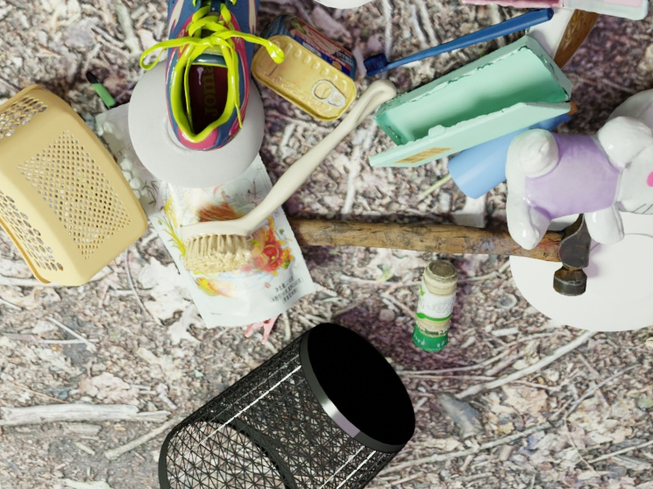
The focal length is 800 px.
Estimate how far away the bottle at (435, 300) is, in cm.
90.7
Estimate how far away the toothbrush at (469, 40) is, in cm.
71.0
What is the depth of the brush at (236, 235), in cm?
78.5
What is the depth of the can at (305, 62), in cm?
75.3
